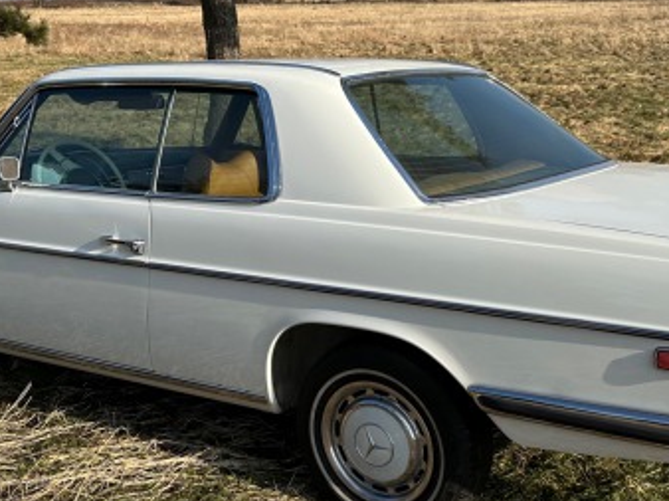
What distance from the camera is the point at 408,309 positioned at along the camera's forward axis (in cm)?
306

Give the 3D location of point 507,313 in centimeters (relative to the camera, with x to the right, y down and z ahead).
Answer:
(51, 19, 287)

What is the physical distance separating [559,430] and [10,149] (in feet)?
8.83

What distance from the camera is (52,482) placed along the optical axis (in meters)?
3.55

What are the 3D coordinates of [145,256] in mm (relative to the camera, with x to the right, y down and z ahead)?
(-715, 23, 3639)

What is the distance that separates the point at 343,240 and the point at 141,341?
1023 millimetres

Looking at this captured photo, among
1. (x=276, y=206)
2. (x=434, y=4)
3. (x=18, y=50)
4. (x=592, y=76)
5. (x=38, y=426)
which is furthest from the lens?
(x=434, y=4)

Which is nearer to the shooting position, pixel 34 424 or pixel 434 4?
pixel 34 424

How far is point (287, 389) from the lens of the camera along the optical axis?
3470 millimetres

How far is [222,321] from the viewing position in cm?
348

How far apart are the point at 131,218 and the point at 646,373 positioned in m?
1.97

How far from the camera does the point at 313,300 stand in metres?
3.24

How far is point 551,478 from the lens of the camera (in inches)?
143

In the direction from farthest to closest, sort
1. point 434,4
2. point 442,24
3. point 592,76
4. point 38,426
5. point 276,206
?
point 434,4, point 442,24, point 592,76, point 38,426, point 276,206

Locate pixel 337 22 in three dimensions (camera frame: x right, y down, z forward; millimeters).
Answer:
(97, -9944, 42911)

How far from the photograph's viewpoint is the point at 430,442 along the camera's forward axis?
3132 millimetres

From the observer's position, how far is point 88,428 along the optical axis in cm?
407

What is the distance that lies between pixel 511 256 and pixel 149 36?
32.6 meters

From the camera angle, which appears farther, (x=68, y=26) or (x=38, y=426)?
(x=68, y=26)

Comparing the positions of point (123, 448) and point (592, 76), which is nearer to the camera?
point (123, 448)

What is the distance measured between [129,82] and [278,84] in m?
0.79

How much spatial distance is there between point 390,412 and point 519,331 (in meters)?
0.56

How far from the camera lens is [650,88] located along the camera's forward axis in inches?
622
